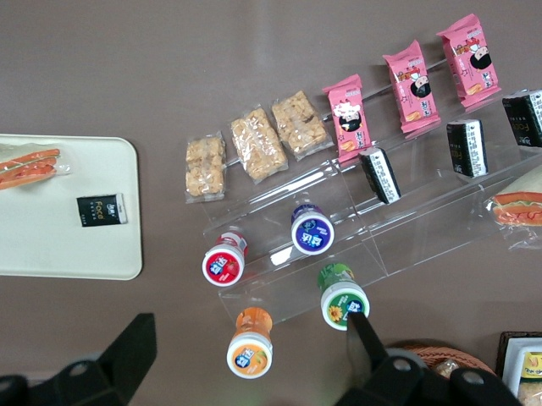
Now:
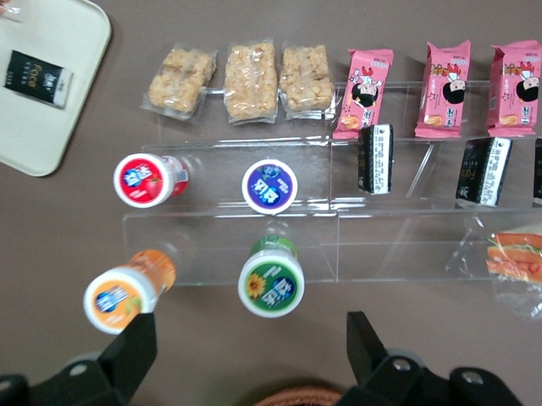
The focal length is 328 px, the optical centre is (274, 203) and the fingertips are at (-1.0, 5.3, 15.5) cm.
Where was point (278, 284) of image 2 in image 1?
[350, 306]
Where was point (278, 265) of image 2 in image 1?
[345, 294]
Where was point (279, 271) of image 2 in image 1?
[347, 298]
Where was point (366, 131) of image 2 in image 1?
[365, 159]
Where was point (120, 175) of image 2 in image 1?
[206, 269]
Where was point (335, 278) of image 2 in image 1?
[386, 274]
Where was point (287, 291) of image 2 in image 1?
[358, 308]
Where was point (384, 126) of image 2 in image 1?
[377, 152]
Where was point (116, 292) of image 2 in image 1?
[246, 352]
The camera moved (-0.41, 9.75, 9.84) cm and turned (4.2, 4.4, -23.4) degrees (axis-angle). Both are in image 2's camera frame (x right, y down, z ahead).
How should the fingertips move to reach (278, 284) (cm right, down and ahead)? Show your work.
Same point in image 1: (350, 306)
Lens distortion: small
Corrected for the turn = (350, 306) rotated by (-4.2, -4.4, 23.4) degrees = (274, 349)
Disparity in y = 349 - 284 = 65 px
Pixels from centre = 349 - 203 = 146 px
Depth = (focal length * move down - pixels from centre * move ahead) / disparity = (328 * 9.75 - 146 * 9.84) / 65 = (3198 - 1436.64) / 65 = 1761.36 / 65 = 27.1 cm
Right of the camera = (x - centre x) * depth / focal length = (278 - 274) * 27.1 / 328 = 0.3 cm
Down from the camera = (y - centre y) * depth / focal length = (284 - 203) * 27.1 / 328 = 6.7 cm
Offset = (right, down, depth) - fingertips = (0.3, 6.7, 27.1) - (-1.0, 5.3, 15.5) = (1.3, 1.4, 11.6) cm
Would closing now pinch that exact spot? no
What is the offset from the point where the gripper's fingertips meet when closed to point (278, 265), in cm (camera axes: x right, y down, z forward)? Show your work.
Same point in image 1: (345, 294)
Lens distortion: small
Corrected for the turn = (345, 294) rotated by (-4.2, -4.4, 23.4) degrees = (274, 335)
Disparity in y = 335 - 265 = 70 px
Pixels from centre = 335 - 203 = 132 px
Depth = (focal length * move down - pixels from centre * move ahead) / disparity = (328 * 9.75 - 132 * 9.84) / 70 = (3198 - 1298.88) / 70 = 1899.12 / 70 = 27.1 cm
Right of the camera = (x - centre x) * depth / focal length = (278 - 274) * 27.1 / 328 = 0.3 cm
Down from the camera = (y - centre y) * depth / focal length = (265 - 203) * 27.1 / 328 = 5.1 cm
Offset = (right, down, depth) - fingertips = (0.3, 5.1, 27.1) - (-1.0, 5.3, 15.5) = (1.3, -0.2, 11.6) cm
Would closing now pinch that exact spot? no
